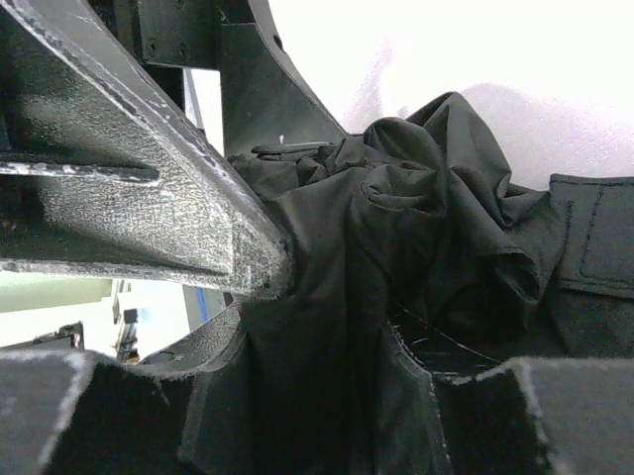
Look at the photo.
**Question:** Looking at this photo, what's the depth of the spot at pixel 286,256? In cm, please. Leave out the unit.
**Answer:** 9.5

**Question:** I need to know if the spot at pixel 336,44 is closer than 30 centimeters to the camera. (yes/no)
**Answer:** yes

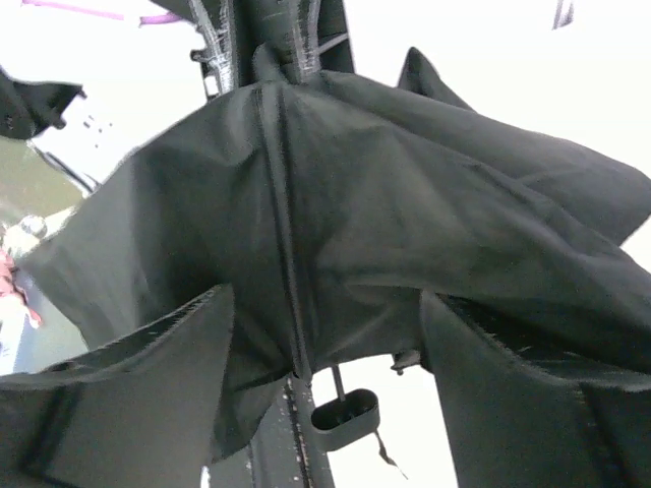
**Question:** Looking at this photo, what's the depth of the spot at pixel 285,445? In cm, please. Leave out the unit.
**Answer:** 48.9

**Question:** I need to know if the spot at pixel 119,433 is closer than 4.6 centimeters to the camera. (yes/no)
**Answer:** no

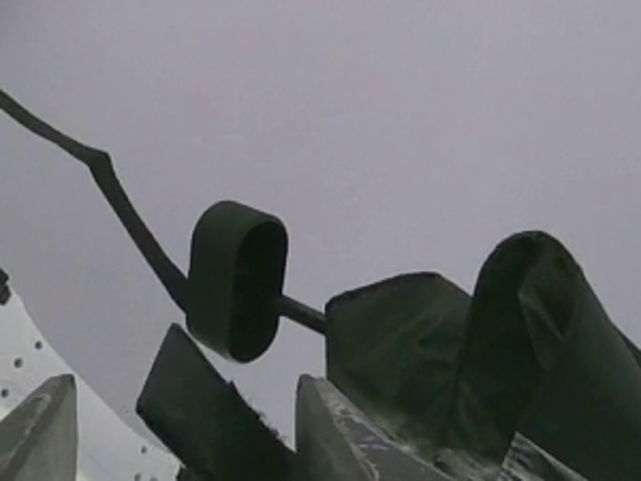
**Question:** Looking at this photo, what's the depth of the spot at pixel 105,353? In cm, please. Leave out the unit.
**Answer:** 80.9

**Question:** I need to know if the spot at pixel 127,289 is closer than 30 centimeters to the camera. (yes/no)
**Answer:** no

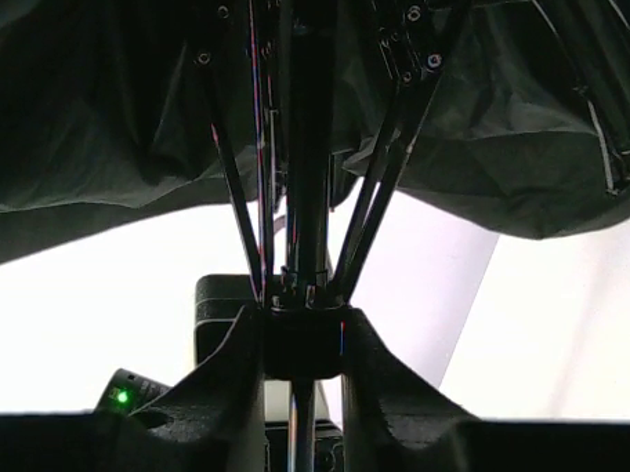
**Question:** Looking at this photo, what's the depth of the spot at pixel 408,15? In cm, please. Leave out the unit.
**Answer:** 12.0

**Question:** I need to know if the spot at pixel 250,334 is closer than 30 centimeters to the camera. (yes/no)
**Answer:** yes

